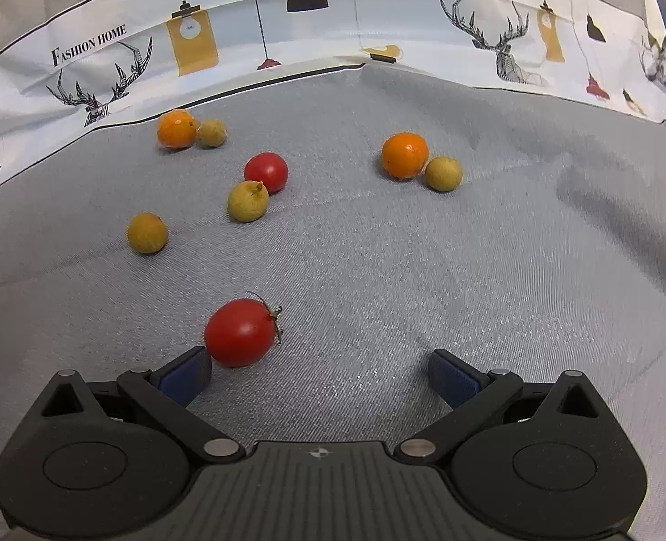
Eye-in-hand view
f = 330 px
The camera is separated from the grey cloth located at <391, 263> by 0.181 meters.
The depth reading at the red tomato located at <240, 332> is 0.133 meters.
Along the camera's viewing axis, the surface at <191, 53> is 0.362 meters out.
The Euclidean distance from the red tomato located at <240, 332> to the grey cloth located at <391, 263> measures 0.090 meters.
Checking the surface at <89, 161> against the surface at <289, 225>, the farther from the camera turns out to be the surface at <89, 161>.
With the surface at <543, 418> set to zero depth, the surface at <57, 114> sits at 0.280 meters.
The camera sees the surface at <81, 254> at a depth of 0.190 meters.
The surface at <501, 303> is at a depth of 0.162 meters.
